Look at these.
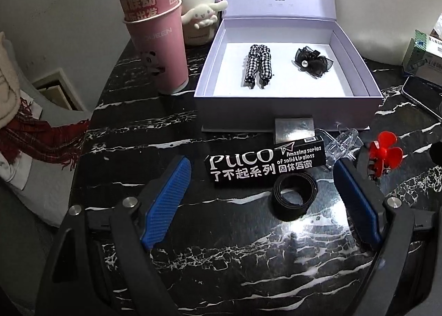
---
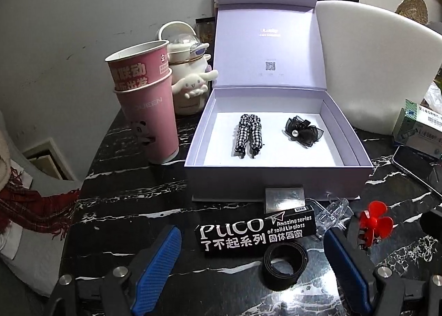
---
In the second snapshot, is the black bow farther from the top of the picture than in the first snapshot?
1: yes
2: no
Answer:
1
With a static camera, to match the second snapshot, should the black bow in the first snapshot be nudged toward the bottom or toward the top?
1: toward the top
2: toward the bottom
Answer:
2
